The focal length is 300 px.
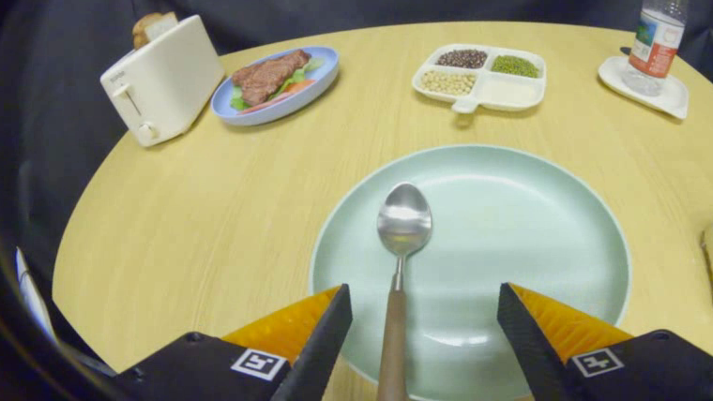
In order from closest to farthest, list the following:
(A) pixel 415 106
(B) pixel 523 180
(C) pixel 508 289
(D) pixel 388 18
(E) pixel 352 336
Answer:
(C) pixel 508 289
(E) pixel 352 336
(B) pixel 523 180
(A) pixel 415 106
(D) pixel 388 18

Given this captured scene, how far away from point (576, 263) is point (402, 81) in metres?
0.325

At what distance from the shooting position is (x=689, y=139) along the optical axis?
17.9 cm

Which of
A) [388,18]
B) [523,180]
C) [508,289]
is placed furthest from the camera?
[388,18]

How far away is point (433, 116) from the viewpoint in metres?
0.302

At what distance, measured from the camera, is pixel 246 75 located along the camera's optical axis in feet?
1.273

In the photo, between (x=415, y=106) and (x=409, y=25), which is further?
(x=409, y=25)

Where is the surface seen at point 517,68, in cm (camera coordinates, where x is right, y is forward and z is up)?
(20.4, 31.7, 19.7)

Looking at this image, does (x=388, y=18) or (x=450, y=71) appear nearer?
(x=450, y=71)

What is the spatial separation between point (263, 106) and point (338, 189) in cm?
17.9

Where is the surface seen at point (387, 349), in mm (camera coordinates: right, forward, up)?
(10, 139, -90)

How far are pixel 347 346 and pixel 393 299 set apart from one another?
0.044m

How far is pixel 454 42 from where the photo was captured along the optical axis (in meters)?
0.427

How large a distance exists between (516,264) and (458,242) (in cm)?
4.5

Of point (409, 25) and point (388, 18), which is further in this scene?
point (388, 18)

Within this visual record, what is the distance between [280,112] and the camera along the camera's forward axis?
1.129 ft

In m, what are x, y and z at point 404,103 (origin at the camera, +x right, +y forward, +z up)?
(0.053, 0.330, 0.128)

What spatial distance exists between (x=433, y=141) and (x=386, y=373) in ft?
0.762

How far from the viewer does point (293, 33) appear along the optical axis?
0.667 meters

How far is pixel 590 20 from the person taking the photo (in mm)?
475

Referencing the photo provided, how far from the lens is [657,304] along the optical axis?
0.117 metres

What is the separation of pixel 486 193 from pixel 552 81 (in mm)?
244

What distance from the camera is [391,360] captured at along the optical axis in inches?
5.24
